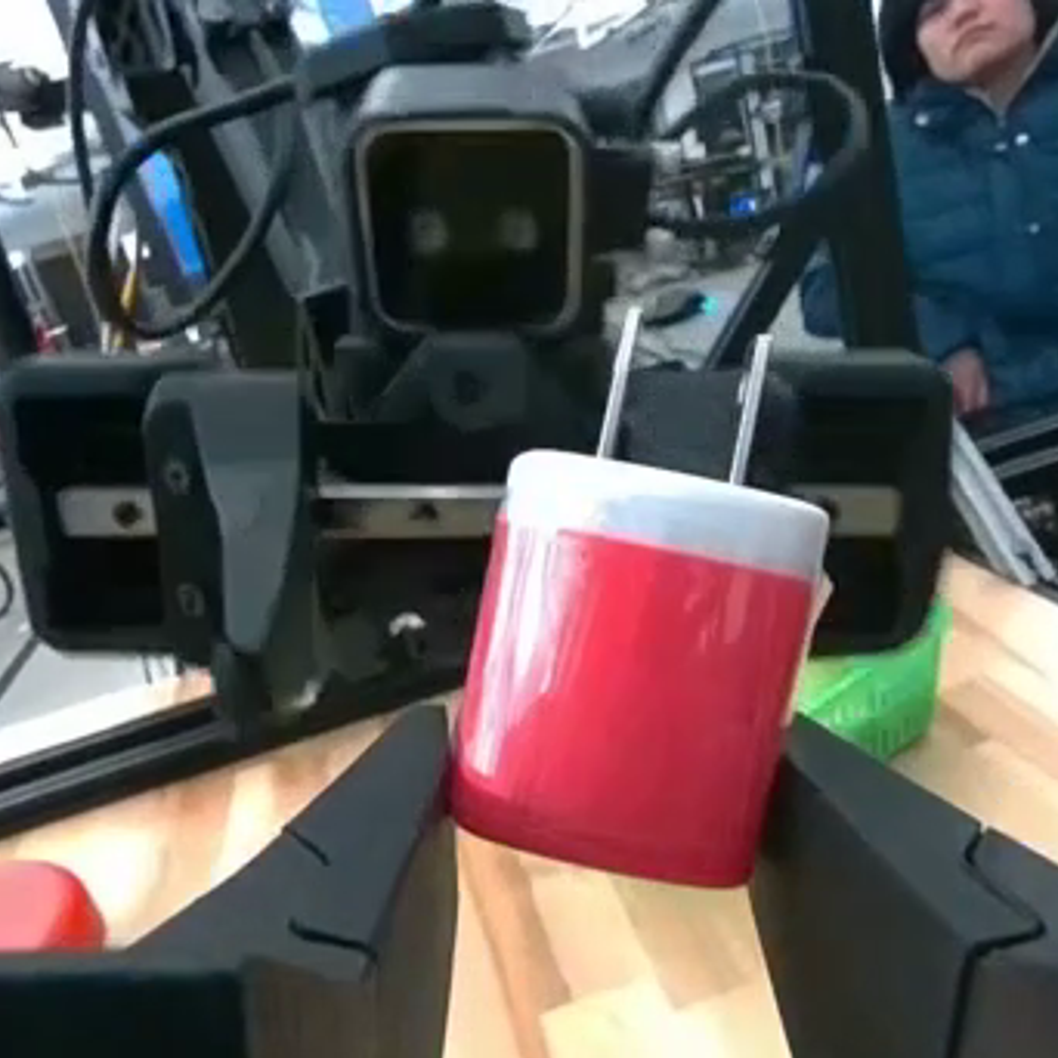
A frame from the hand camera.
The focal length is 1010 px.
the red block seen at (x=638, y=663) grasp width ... 0.03m
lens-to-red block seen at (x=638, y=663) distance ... 0.08m
